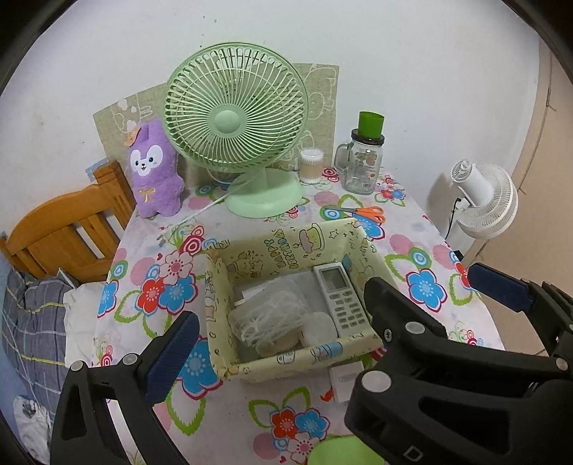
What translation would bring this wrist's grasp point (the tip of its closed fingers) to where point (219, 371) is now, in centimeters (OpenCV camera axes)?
(-5.8, 6.7, 2.8)

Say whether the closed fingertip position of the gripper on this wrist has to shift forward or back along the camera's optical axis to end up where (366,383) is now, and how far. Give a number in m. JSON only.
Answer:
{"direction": "back", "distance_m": 0.088}

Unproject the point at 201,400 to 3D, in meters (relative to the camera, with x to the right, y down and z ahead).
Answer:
(-0.111, 0.190, 0.214)

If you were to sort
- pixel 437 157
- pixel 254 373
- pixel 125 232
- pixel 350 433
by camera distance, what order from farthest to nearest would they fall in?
1. pixel 437 157
2. pixel 125 232
3. pixel 350 433
4. pixel 254 373

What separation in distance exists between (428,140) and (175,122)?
2.305 feet

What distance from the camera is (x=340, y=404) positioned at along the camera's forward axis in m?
0.214

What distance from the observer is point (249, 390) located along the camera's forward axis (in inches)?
8.97

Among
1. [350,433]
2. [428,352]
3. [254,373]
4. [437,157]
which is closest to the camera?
[428,352]

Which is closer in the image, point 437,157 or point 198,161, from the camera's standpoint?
point 198,161

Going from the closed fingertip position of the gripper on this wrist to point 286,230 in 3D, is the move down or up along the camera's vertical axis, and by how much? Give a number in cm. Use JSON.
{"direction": "up", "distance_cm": 5.8}

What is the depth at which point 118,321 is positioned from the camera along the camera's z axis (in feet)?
0.909

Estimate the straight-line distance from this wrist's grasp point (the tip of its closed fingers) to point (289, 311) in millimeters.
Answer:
106

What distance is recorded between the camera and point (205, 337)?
27.3 cm

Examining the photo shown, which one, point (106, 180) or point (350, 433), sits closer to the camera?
point (350, 433)

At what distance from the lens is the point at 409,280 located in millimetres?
325

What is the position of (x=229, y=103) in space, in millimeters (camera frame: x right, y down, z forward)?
(-75, -185, 224)

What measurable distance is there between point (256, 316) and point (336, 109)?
0.492 m

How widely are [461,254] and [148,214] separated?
167.6 cm

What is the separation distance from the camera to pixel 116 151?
0.383 m

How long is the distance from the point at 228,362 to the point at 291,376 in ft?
0.326

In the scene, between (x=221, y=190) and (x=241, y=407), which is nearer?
(x=241, y=407)

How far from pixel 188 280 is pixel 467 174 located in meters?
0.771

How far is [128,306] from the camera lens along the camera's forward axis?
298 mm

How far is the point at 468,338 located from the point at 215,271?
393 millimetres

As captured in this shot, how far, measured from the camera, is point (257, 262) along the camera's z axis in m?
0.287

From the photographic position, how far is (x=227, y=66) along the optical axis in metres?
0.189

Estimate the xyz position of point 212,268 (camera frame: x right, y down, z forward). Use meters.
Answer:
(-0.087, 0.020, 0.239)
